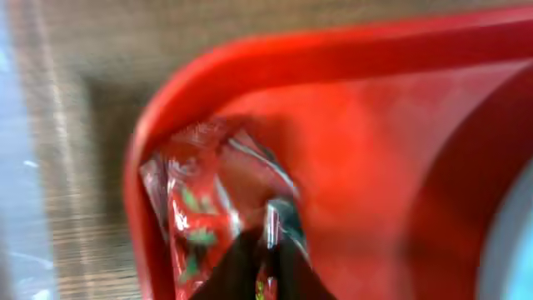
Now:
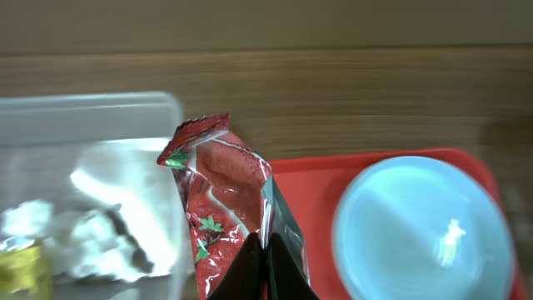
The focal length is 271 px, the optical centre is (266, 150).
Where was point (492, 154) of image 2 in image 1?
out of view
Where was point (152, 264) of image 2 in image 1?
out of view
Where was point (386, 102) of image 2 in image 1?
out of view
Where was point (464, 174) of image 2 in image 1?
out of view
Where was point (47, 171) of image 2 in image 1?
out of view
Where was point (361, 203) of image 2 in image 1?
out of view
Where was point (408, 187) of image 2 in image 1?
out of view
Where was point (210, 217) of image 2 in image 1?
moved
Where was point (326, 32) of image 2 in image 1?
out of view
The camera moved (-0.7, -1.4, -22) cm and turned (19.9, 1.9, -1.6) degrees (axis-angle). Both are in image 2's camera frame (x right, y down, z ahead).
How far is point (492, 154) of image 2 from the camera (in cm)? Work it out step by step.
Same point in image 1: out of view, so can't triangulate
Depth by eye ≈ 32.6 cm
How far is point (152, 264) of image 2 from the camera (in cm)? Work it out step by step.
Same point in image 1: out of view, so can't triangulate
Depth by eye ≈ 29.6 cm
